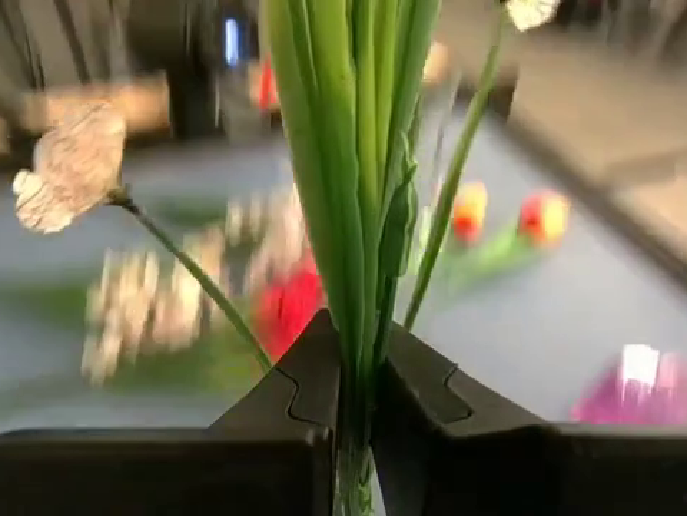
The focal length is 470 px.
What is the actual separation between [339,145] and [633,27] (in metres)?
3.775

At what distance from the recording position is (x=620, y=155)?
2284mm

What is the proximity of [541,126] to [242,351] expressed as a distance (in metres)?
2.480

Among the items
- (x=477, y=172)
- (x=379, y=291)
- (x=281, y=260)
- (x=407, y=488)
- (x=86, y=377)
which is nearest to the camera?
(x=407, y=488)

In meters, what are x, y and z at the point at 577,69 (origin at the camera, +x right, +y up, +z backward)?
(1.464, 1.183, -2.984)

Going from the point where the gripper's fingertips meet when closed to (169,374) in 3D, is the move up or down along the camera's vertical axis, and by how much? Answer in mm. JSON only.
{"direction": "down", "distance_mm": 69}

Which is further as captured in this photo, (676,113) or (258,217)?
(676,113)

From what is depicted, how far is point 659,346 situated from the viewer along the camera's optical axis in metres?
0.388

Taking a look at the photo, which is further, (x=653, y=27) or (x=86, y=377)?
(x=653, y=27)

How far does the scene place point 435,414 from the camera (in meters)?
0.063

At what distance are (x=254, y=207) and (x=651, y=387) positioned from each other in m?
0.366

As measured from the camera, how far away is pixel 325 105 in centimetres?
8.0

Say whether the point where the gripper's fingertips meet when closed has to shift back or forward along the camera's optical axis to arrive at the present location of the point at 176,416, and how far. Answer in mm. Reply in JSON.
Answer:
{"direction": "forward", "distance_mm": 206}

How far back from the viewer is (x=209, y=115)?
0.517 metres

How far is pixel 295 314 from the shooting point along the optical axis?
35.0 cm

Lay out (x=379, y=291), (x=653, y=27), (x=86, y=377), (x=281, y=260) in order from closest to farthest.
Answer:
(x=379, y=291) → (x=86, y=377) → (x=281, y=260) → (x=653, y=27)

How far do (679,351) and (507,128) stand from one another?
33.4 centimetres

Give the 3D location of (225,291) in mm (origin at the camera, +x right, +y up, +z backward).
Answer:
(-102, -29, -395)

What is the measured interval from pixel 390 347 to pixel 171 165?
51.6 cm

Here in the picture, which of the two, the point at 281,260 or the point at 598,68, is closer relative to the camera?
the point at 281,260

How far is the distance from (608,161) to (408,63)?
2.512 meters

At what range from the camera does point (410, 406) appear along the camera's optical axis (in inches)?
2.76

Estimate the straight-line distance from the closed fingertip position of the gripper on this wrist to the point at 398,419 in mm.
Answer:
36

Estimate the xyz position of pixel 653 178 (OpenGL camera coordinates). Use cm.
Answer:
(138.6, 35.7, -215.8)

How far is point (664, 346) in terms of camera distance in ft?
1.275

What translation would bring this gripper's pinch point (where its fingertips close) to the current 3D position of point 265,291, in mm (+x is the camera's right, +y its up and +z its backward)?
(-68, -10, -272)

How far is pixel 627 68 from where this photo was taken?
301.7cm
